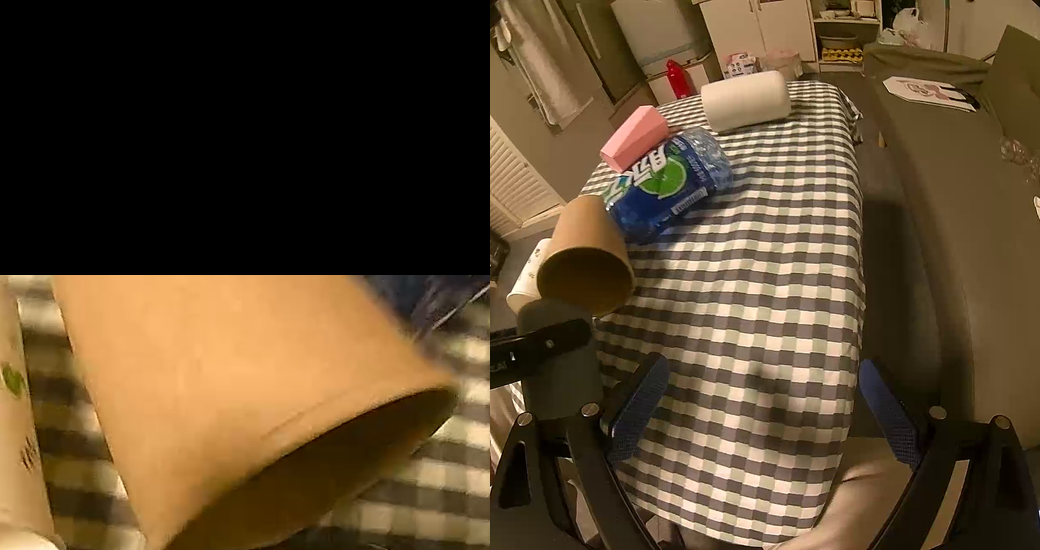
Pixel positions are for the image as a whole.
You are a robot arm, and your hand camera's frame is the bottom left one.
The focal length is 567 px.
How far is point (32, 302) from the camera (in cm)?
18.3
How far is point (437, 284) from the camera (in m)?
0.156
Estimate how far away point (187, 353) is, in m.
0.108
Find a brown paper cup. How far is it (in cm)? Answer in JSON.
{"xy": [236, 359], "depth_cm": 10.6}
